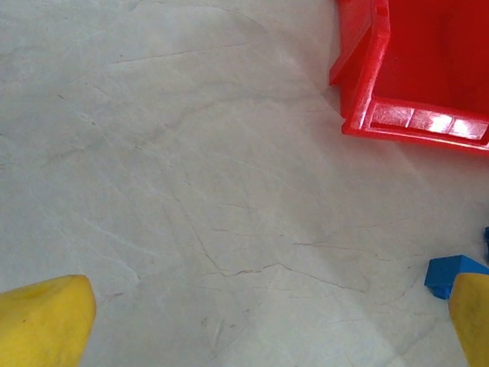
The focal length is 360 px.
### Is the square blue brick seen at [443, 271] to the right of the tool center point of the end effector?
Yes

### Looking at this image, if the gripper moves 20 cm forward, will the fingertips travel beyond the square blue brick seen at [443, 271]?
Yes

